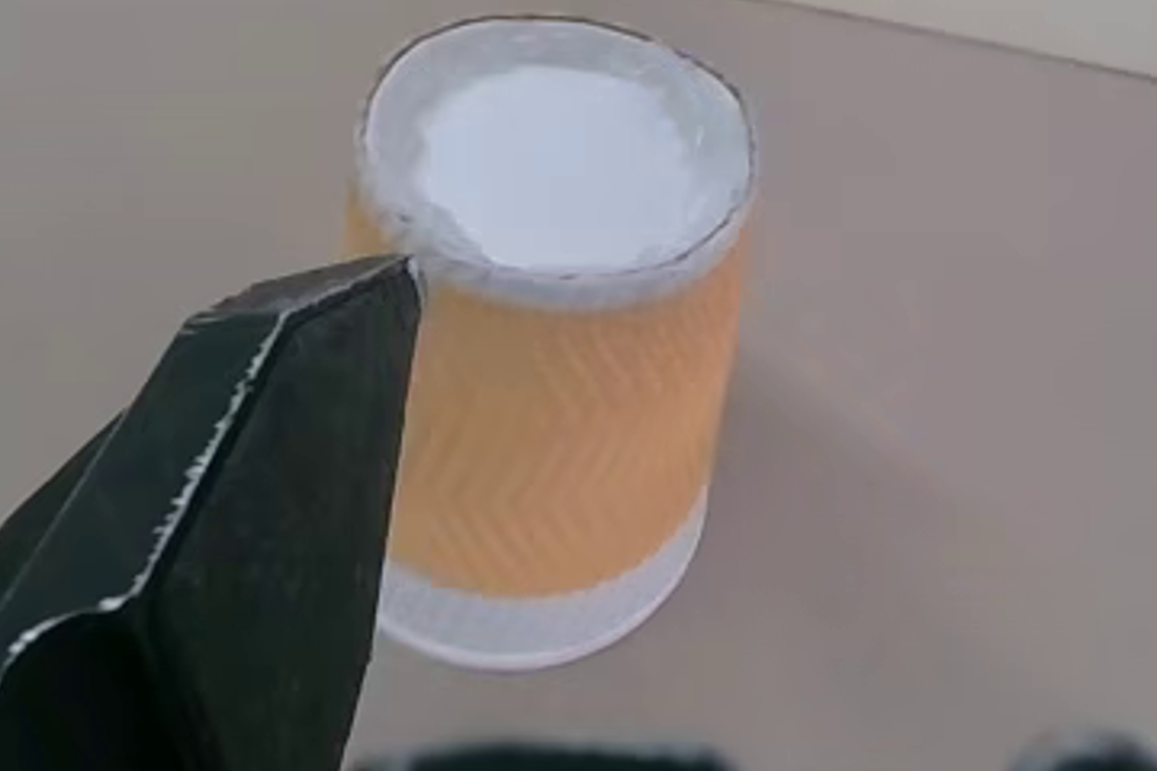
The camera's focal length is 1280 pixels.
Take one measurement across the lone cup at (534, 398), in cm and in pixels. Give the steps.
Real size ≈ 10.4 cm
Edge pixels: (510, 670), (569, 21)
Apparent size = sqrt((569 - 510)^2 + (670 - 21)^2) = 652 px
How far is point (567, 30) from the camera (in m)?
0.201
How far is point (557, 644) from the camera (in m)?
0.202
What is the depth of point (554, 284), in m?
0.164
